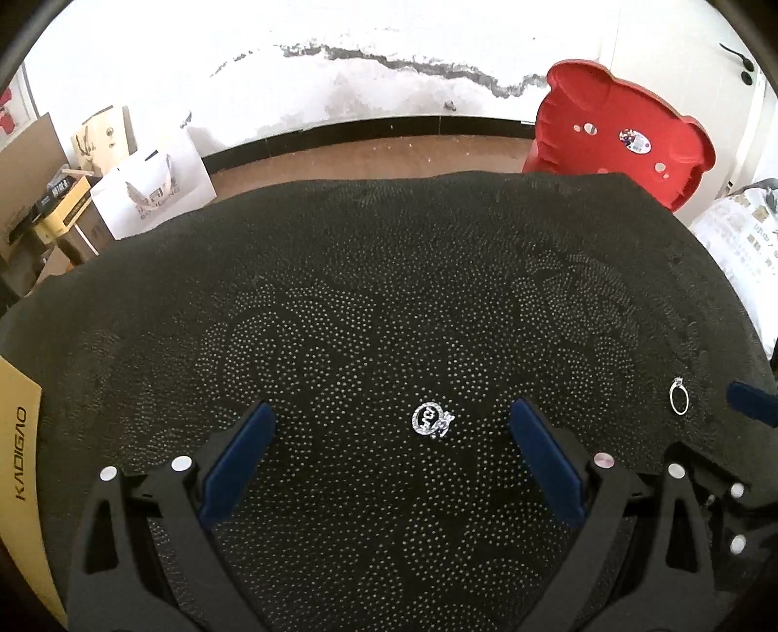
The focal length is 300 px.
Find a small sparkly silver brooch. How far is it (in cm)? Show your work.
Location: (432, 421)
Edge pixels: (414, 411), (449, 429)
Size in pixels = √((449 - 414)² + (429 - 411)²) = 39 px
Actual size ≈ 1.6 cm
Distance = focal length × actual size / size in pixels = 300 × 1.6 / 39 = 12.3 cm
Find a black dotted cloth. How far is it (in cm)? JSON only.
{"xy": [389, 292], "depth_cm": 14.8}
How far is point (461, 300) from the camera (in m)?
0.145
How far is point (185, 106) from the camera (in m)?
0.817
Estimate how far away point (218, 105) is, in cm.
87.9
